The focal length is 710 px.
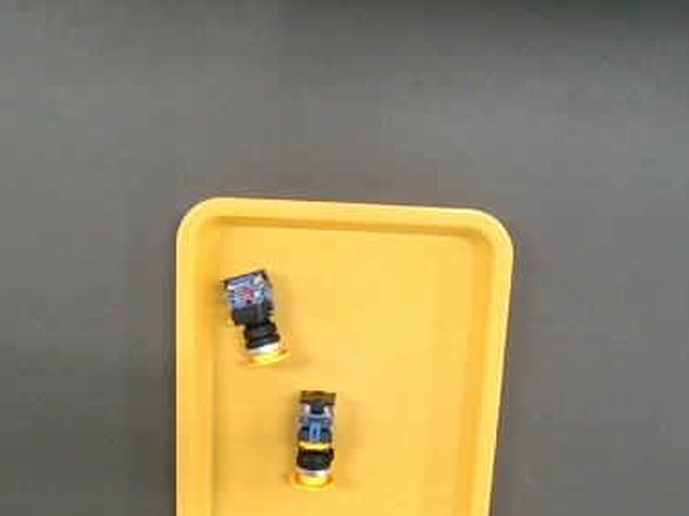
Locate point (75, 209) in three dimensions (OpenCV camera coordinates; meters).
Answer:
(-0.228, -0.040, 0.591)

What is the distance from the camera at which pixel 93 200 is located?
59.0cm

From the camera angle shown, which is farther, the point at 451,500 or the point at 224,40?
the point at 451,500

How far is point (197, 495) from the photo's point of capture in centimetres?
59.2

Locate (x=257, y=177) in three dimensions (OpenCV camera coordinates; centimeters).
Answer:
(-7.3, -6.6, 58.7)

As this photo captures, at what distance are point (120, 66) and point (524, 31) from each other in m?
0.323

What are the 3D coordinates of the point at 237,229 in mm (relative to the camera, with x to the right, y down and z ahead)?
(-90, -23, 588)

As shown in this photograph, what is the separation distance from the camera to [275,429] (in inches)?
23.92

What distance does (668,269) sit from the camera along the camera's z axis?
591 mm

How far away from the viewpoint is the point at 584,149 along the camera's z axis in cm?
58.2

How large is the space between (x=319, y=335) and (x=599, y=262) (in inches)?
9.43

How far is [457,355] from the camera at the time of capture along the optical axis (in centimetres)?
59.9

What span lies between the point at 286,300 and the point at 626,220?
0.940 feet

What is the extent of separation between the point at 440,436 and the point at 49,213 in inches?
15.24

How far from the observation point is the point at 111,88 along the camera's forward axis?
580 millimetres

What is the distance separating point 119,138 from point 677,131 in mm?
451

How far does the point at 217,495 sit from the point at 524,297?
0.321 meters

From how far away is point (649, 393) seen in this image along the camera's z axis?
602 millimetres

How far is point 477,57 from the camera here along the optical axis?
22.64 inches
